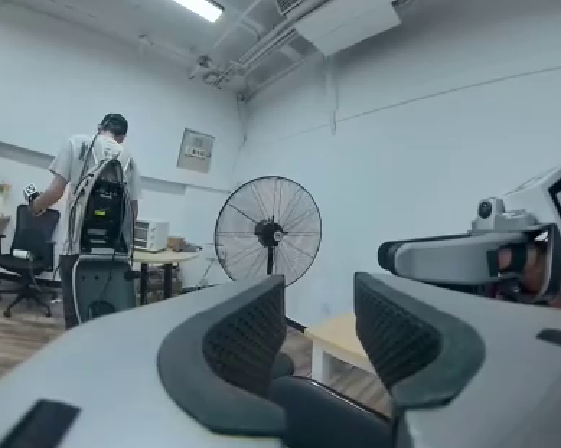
Question: What distance separates pixel (x=479, y=170) from pixel (x=317, y=87) (m)?
Answer: About 1.9 meters

Question: Estimate how far pixel (x=300, y=97) lies from pixel (x=267, y=229) in the physical scene. [m]
Answer: About 1.9 meters

Question: Which sits closer to the camera, pixel (x=300, y=97) or pixel (x=267, y=229), in this frame?
Answer: Pixel (x=267, y=229)

Question: depth of pixel (x=420, y=133)
[m]
Answer: About 1.4 meters

Question: Camera distance of pixel (x=317, y=87) (m)?
Answer: About 2.2 meters

